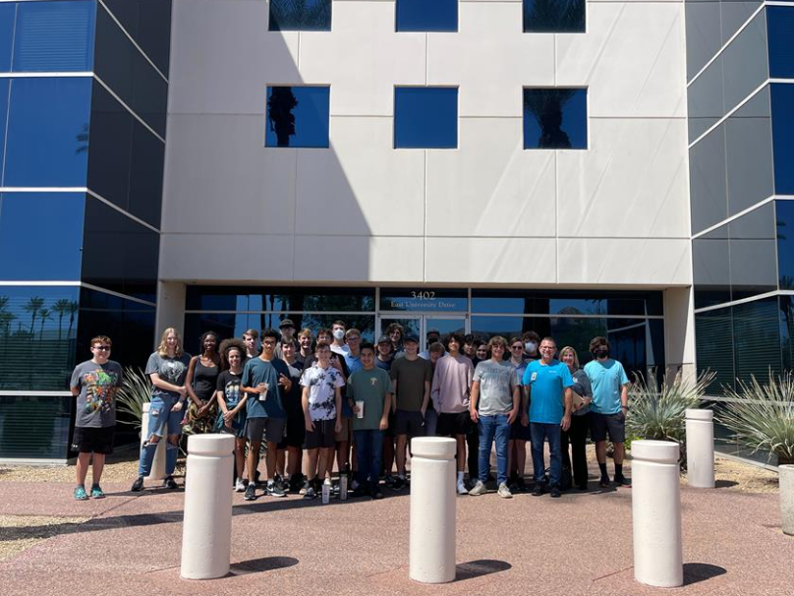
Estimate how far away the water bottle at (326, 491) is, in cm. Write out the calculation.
Edge pixels: (327, 478), (326, 504)
Actual size ≈ 28.6 cm
Size in pixels = √((327 − 326)² + (504 − 478)²) = 26 px
Focal length ≈ 690 px
Depth = focal length × actual size / size in pixels = 690 × 28.6 / 26 = 759.0 cm
